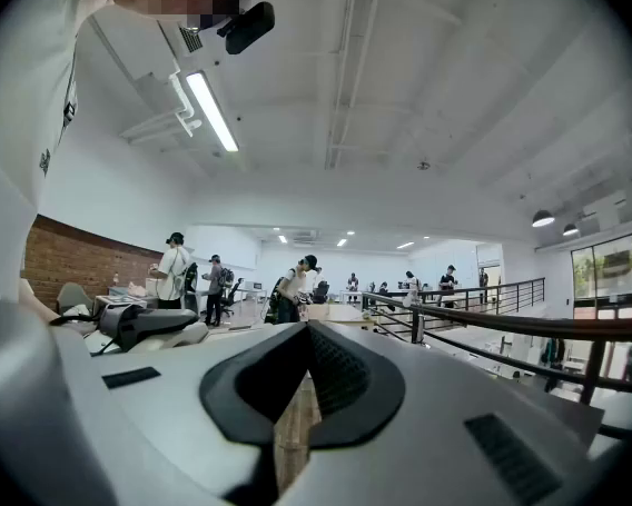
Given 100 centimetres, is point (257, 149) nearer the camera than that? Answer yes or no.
no

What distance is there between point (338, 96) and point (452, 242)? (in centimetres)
They're about 610.3 centimetres apart.

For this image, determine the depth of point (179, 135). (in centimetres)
Maybe 189.7 centimetres.

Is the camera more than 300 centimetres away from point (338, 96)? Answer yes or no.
no

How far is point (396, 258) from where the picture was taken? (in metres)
I'd say 5.557 metres.

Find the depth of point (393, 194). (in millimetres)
The camera is 3207 millimetres from point (393, 194).

